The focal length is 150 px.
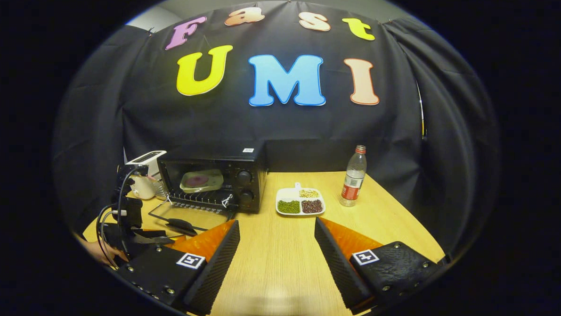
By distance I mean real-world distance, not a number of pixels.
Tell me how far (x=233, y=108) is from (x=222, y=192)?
0.419 m

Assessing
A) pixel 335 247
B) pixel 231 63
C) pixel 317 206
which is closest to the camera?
pixel 335 247

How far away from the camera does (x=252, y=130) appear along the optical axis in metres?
0.649

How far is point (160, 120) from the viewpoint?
60.6 centimetres

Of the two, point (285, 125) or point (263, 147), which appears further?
point (285, 125)

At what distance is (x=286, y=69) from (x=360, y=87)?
0.367 m

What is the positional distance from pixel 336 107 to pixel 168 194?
30.45 inches

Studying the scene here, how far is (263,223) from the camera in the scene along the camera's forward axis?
1.228 ft

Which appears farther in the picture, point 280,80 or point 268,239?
point 280,80

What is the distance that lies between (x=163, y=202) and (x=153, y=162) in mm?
174

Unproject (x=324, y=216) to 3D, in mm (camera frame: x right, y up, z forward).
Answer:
(132, -194, 399)

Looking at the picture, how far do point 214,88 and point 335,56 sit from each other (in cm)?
61.1

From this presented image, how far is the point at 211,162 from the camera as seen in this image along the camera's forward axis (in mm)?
368

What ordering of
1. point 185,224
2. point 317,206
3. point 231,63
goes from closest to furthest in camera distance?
point 185,224, point 317,206, point 231,63

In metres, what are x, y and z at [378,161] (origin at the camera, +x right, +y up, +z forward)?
(0.522, -0.017, 0.686)

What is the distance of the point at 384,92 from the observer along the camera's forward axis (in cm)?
57.9

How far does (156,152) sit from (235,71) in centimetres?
54.2

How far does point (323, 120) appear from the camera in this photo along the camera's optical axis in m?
0.635

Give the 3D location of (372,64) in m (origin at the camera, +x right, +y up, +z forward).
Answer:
(0.498, 0.565, 0.540)

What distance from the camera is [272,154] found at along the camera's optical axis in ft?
2.237

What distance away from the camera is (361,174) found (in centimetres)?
39.4

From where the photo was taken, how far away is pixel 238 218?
39.0 centimetres

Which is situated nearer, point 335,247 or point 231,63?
point 335,247
